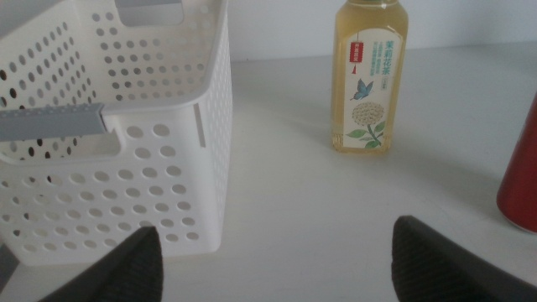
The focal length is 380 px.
[INFO] the red can at x=519, y=180 left-right relation to gripper: right
[INFO] gripper-frame offset to the pale-yellow tea bottle at x=370, y=79 (m; count right and up and forward as positive): (0.08, 0.01, 0.23)
[INFO] fingertip advance needed to reach the red can at x=519, y=180 (m): 0.15
